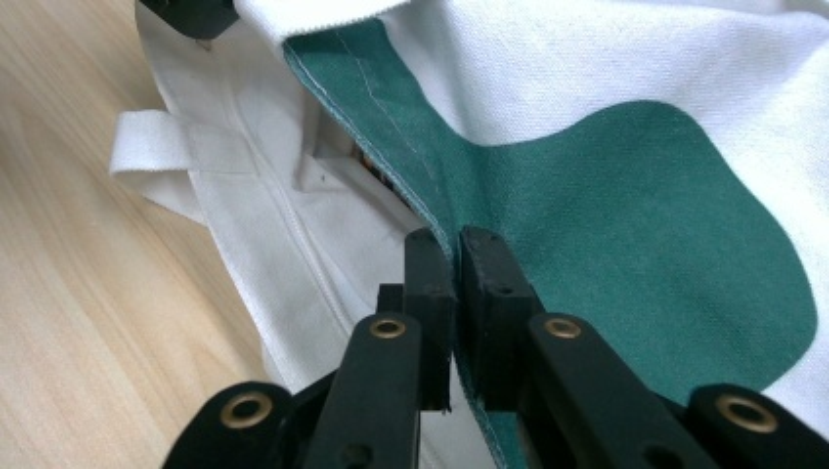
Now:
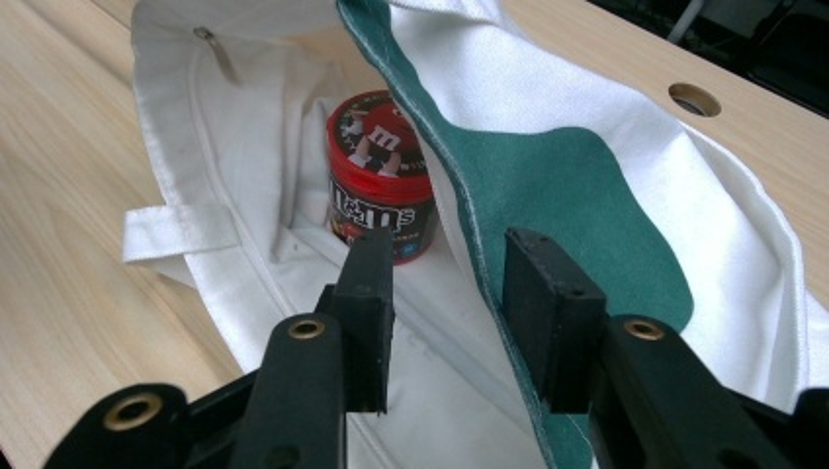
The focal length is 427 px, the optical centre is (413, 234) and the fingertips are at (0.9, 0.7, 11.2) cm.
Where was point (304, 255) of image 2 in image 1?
[332, 187]
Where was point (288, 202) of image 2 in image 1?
[312, 129]
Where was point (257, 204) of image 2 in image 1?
[277, 131]
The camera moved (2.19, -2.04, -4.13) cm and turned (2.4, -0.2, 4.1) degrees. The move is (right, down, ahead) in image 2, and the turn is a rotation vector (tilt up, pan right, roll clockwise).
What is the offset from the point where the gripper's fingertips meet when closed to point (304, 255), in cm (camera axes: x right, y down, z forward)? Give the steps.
Match in image 1: (332, 187)
Lens distortion: small
Without the rotation = (332, 187) rotated by (-2.4, 0.2, -4.1) degrees = (331, 211)
Parallax in y = 211 - 255 = -44 px
Pixels from centre = 211 - 234 = -23 px
Depth = (focal length * move down - pixels from centre * move ahead) / parallax = (427 * (-2.04) - (-23) * (-4.13)) / (-44) = (-871.08 - 94.99) / (-44) = -966.07 / (-44) = 22.0 cm
Right of the camera = (x - centre x) * depth / focal length = (304 - 413) * 22.0 / 427 = -5.6 cm
Down from the camera = (y - centre y) * depth / focal length = (255 - 234) * 22.0 / 427 = 1.1 cm
From the fingertips = (right, down, depth) - fingertips = (-5.6, 1.1, 22.0) - (0.9, 0.7, 11.2) = (-6.5, 0.4, 10.8) cm
Between the fingers? no
